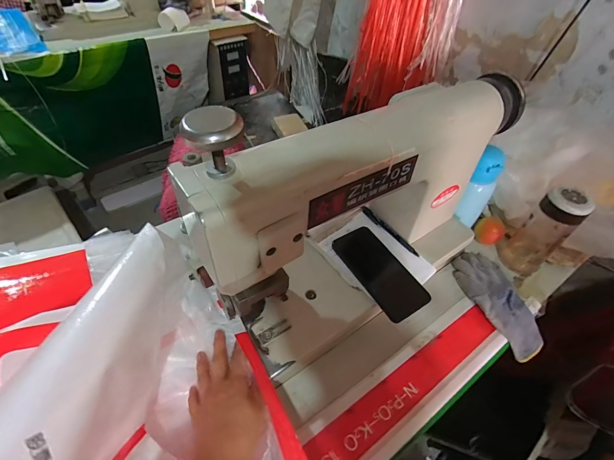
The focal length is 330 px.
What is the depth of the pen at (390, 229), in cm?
59.5
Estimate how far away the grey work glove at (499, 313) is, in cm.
57.5
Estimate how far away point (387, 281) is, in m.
0.535
